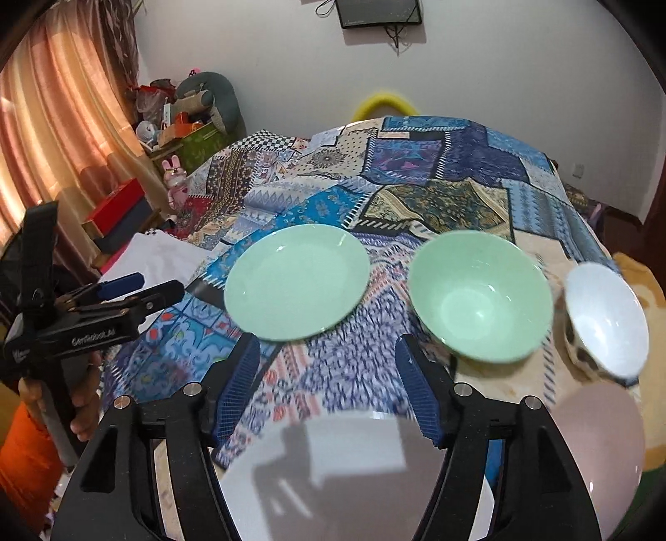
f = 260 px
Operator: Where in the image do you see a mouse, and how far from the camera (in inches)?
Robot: Mouse not found
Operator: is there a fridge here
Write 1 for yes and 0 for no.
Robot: 0
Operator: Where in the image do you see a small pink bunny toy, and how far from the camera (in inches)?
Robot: 177,187, 32 inches
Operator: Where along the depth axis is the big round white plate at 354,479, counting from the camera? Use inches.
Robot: Roughly 5 inches
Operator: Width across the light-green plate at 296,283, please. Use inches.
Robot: Roughly 7 inches
